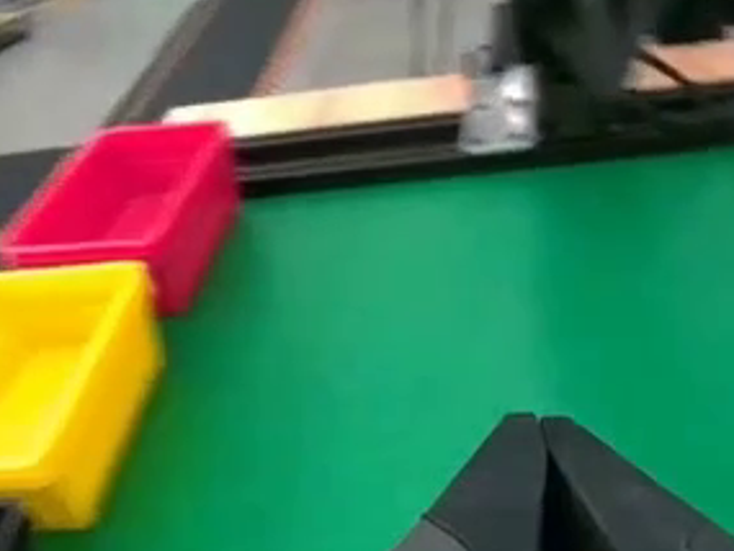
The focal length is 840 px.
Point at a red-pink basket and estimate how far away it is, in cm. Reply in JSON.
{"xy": [137, 196], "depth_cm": 65.5}
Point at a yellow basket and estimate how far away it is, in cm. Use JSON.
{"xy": [1, 413], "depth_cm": 49.7}
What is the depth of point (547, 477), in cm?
8.7
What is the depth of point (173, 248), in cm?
54.2
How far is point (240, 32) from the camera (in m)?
3.138
